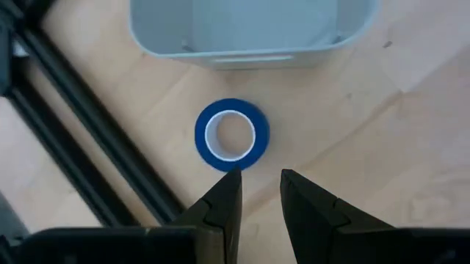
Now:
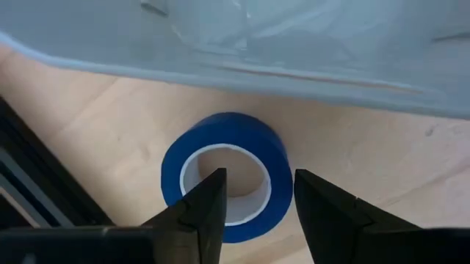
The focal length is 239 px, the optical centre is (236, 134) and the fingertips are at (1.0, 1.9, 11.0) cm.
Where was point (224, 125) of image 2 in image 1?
[228, 101]
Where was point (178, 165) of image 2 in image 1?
[203, 126]
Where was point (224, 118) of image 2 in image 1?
[228, 99]
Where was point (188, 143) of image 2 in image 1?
[208, 112]
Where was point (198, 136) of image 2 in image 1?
[213, 107]
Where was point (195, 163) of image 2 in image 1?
[214, 126]
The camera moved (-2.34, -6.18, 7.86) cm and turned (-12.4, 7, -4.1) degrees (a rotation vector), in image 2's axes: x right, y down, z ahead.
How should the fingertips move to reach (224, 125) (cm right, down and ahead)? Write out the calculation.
In image 1: (228, 101)
Lens distortion: small
With the camera's turn undone = (228, 101) rotated by (12.4, -7, 4.1) degrees = (202, 43)
Parallax in y = 43 - 125 = -82 px
Pixels from centre = 43 - 134 = -91 px
Depth = (focal length * move down - pixels from centre * move ahead) / parallax = (239 * (-6.18) - (-91) * 7.86) / (-82) = (-1477.02 - (-715.26)) / (-82) = -761.76 / (-82) = 9.3 cm
Right of the camera = (x - centre x) * depth / focal length = (224 - 236) * 9.3 / 239 = -0.5 cm
Down from the camera = (y - centre y) * depth / focal length = (125 - 134) * 9.3 / 239 = -0.4 cm
From the fingertips = (right, down, depth) - fingertips = (-0.5, -0.4, 9.3) - (1.0, 1.9, 11.0) = (-1.5, -2.3, -1.7) cm
Between the fingers? no
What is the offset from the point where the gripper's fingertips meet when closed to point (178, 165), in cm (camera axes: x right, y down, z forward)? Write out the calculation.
In image 1: (203, 126)
Lens distortion: small
With the camera's turn undone = (203, 126) rotated by (12.4, -7, 4.1) degrees = (173, 68)
Parallax in y = 68 - 165 = -97 px
Pixels from centre = 68 - 134 = -66 px
Depth = (focal length * move down - pixels from centre * move ahead) / parallax = (239 * (-6.18) - (-66) * 7.86) / (-97) = (-1477.02 - (-518.76)) / (-97) = -958.26 / (-97) = 9.9 cm
Right of the camera = (x - centre x) * depth / focal length = (178 - 236) * 9.9 / 239 = -2.4 cm
Down from the camera = (y - centre y) * depth / focal length = (165 - 134) * 9.9 / 239 = 1.3 cm
From the fingertips = (right, down, depth) - fingertips = (-2.4, 1.3, 9.9) - (1.0, 1.9, 11.0) = (-3.4, -0.6, -1.1) cm
Between the fingers? maybe
